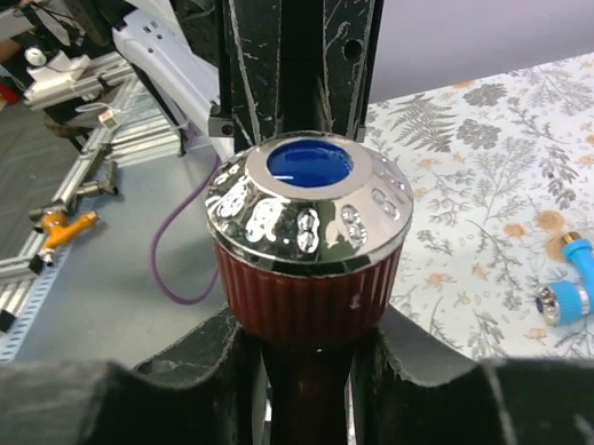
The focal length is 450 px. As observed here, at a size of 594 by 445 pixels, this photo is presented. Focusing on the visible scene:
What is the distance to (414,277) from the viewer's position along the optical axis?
0.50m

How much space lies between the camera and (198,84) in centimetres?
48.7

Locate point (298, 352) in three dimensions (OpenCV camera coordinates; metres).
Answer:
(0.000, 0.027, 0.093)

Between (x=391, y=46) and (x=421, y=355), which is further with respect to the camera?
(x=391, y=46)

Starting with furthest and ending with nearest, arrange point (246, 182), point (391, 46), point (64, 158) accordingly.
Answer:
point (64, 158) → point (391, 46) → point (246, 182)

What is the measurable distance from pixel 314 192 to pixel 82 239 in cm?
80.8

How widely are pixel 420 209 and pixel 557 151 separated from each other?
0.19 m

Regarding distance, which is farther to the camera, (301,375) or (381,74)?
(381,74)

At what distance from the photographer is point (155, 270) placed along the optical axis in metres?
0.65

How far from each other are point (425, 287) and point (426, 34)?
1.457 feet

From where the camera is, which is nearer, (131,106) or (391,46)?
(391,46)

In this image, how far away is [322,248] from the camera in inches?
2.74

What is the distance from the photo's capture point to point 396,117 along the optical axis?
2.318 feet

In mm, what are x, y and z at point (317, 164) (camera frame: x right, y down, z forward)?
(4, -11, 81)

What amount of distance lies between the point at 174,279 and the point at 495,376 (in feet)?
2.09

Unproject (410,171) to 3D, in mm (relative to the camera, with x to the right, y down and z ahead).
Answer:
(158, -72, 618)

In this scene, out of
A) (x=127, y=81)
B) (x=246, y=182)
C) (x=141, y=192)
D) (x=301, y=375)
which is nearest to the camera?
(x=246, y=182)

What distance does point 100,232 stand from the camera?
0.78 meters

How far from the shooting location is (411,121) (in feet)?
2.25

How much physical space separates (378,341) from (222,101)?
0.17m

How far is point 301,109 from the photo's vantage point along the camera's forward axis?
193 millimetres

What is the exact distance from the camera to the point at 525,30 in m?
0.69

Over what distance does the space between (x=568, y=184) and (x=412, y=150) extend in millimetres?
210
